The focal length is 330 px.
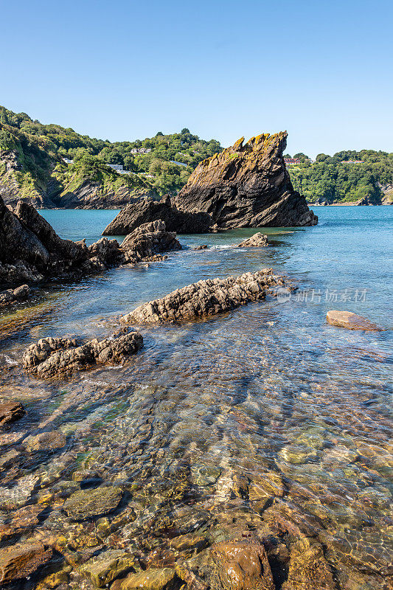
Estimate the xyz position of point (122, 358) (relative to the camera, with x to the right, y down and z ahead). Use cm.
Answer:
(-169, 145, 763)

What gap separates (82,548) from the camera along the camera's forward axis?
10.3 ft

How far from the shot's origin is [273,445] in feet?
15.1

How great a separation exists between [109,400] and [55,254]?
51.1ft

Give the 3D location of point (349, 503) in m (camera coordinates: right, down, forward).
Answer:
(1.67, 2.28, 3.65)

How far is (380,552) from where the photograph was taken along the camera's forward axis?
3082 mm

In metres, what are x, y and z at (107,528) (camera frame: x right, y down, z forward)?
(-0.90, 2.36, 3.36)

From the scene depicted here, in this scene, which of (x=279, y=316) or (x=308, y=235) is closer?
(x=279, y=316)

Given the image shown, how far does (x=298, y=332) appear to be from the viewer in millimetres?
9383

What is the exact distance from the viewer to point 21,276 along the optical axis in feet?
53.4

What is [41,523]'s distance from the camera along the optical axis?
134 inches

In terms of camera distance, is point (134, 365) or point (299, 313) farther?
point (299, 313)

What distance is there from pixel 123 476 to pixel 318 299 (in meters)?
10.9

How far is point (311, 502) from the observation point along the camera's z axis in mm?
3650

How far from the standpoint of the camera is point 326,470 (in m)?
4.14

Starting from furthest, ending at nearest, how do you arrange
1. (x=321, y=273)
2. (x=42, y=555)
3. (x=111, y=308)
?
(x=321, y=273) > (x=111, y=308) > (x=42, y=555)

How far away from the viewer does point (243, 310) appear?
461 inches

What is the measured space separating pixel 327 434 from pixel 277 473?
4.02ft

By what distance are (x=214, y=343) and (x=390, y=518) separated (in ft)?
18.0

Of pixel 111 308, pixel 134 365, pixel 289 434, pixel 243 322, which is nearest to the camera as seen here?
pixel 289 434

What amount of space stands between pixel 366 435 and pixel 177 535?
121 inches

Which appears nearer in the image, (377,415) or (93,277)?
(377,415)

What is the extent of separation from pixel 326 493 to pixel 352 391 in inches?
107
